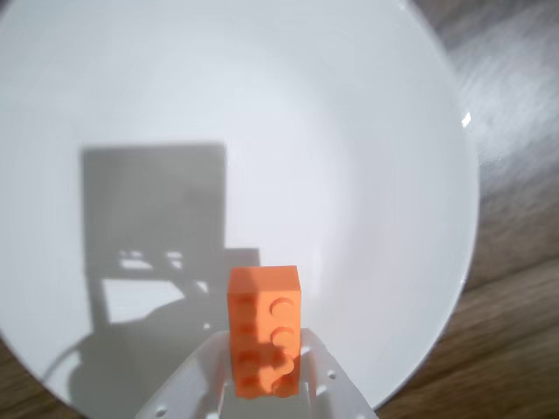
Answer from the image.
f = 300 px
To head to the plate near (189,140), should the block near (265,292) move down or up in the image?
=> up
Without touching the camera, which way should the plate near (189,140) be moved sideways so that it's centred horizontally in the frame?
=> right
does moving the block near (265,292) to the plate near (189,140) mean bringing it closer to the camera or farther from the camera?
=> farther
In terms of width, is the block near (265,292) larger than 1.4 in?
=> no
